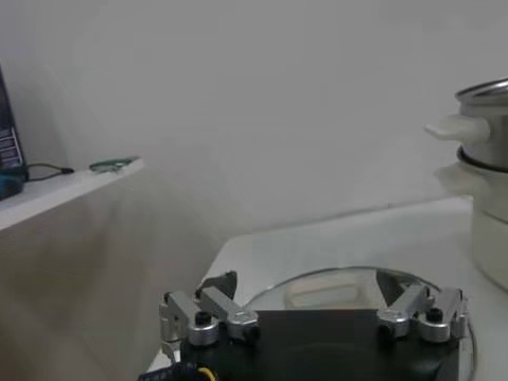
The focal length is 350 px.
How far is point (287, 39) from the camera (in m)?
0.645
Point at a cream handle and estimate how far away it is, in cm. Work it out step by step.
Location: (463, 128)
Endpoints: (434, 125), (490, 132)
Size in the image = sqrt((490 - 434)**2 + (132 - 125)**2) = 56 px
Real size ~ 5.9 cm
Depth = focal length * real size / size in the image = 350 * 5.9 / 56 = 36.9 cm
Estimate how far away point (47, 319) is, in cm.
86.3
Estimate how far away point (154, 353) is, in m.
0.867
